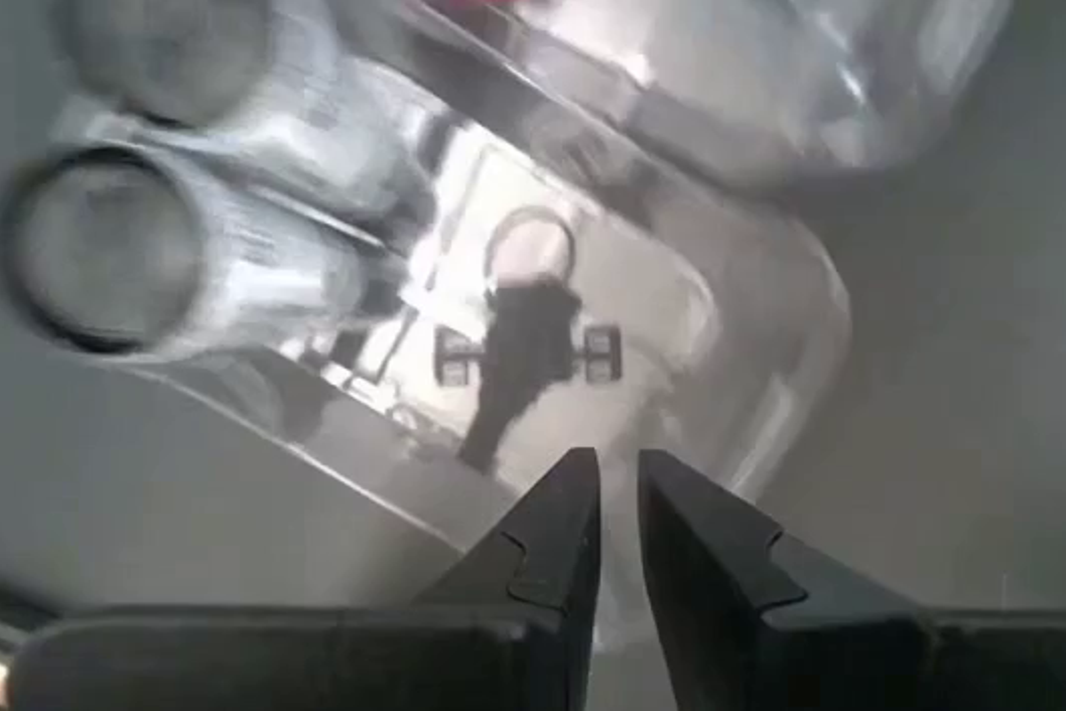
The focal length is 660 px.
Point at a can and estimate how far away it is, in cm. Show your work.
Location: (156, 266)
Endpoints: (180, 158), (180, 359)
Size in pixels = 359 - 158 = 201 px
True size ≈ 5.4 cm
Distance from the camera = focal length · true size / size in pixels = 660 · 5.4 / 201 = 17.7 cm
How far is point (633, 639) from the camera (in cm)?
35.2
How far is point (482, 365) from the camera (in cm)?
32.6
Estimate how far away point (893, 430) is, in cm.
35.1
